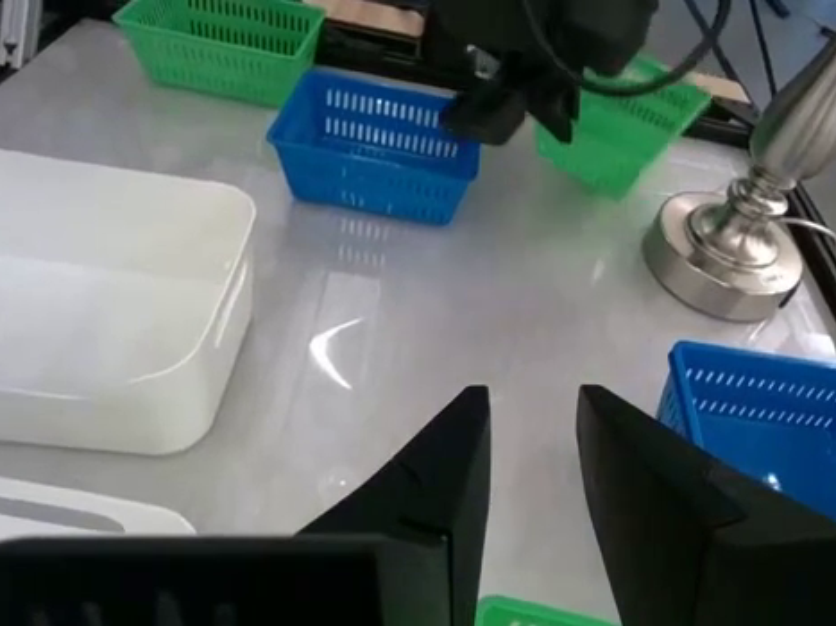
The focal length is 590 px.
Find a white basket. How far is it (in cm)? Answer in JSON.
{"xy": [88, 274], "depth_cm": 36.6}
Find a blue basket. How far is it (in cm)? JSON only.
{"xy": [811, 426], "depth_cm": 39.3}
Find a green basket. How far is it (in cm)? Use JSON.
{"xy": [228, 47], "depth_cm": 49.8}
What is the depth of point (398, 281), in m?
0.426
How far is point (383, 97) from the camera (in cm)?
51.3
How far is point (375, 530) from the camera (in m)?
0.059
